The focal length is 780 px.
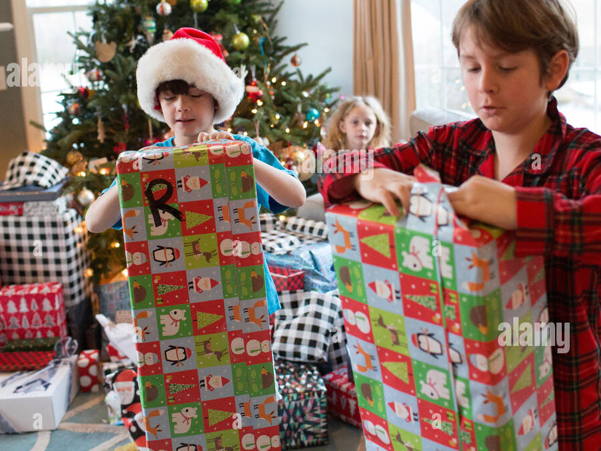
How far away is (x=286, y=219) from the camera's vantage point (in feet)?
12.1

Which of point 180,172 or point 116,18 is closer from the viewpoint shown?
point 180,172

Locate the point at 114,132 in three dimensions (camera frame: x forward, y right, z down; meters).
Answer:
(3.79, -0.89, -0.45)

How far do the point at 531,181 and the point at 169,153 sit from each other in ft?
1.74

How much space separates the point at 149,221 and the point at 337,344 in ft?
5.78

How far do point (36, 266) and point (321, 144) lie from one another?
141 cm

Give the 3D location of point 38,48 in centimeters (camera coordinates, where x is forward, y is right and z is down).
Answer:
(441, -147, -99)

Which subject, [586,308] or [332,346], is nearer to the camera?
[586,308]

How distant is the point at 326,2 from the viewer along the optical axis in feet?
15.2

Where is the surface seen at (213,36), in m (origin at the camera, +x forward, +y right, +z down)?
(3.74, -0.42, -0.91)

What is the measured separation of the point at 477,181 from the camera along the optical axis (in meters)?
0.80

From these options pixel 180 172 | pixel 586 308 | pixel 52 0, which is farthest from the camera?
pixel 52 0

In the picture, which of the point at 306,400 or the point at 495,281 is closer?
the point at 495,281

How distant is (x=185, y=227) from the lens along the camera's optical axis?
1.20 meters

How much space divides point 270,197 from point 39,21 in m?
3.28

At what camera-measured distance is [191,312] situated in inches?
48.4

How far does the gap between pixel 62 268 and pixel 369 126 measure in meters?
1.44

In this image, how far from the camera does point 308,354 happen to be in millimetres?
2761

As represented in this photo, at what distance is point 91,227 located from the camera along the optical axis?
152 centimetres

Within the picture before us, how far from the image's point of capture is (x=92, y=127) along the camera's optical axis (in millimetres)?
3757

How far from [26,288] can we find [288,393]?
131 cm

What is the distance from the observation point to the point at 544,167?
3.24 feet

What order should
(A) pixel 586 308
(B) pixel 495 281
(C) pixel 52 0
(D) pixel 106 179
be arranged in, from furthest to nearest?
1. (C) pixel 52 0
2. (D) pixel 106 179
3. (A) pixel 586 308
4. (B) pixel 495 281
